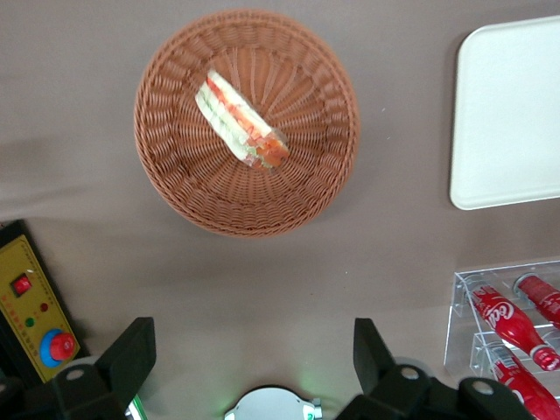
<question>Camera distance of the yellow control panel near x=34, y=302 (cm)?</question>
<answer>51.5cm</answer>
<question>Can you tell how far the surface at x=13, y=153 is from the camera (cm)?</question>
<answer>49.1cm</answer>
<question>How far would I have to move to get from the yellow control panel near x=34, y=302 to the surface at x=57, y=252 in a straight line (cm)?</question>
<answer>8.2cm</answer>
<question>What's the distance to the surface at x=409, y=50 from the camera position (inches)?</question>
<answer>18.4in</answer>
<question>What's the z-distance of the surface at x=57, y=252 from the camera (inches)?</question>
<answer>21.7in</answer>
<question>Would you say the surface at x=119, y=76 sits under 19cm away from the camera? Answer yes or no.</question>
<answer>no</answer>
